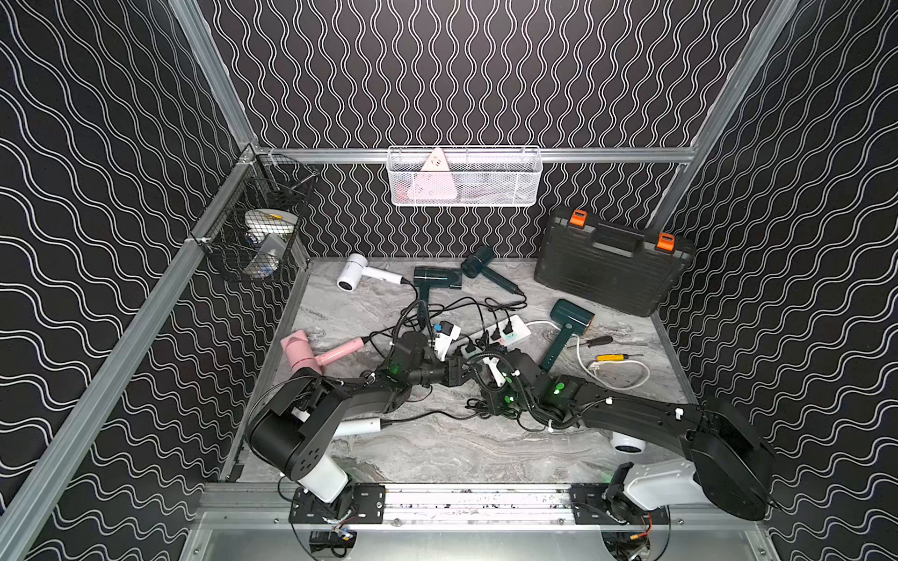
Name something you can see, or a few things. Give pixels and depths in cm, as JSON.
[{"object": "black plastic tool case", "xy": [633, 271], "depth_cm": 94.7}, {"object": "black handled screwdriver", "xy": [606, 339], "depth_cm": 102.1}, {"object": "green dryer", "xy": [425, 277], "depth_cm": 110.3}]
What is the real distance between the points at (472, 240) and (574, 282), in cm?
36.2
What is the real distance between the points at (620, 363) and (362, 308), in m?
0.780
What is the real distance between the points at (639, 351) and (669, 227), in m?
0.408
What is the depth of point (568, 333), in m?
1.006
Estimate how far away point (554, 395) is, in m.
0.618
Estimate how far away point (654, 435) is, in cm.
49.0
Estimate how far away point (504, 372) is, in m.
0.651
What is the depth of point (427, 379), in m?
0.773
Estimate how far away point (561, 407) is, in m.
0.589
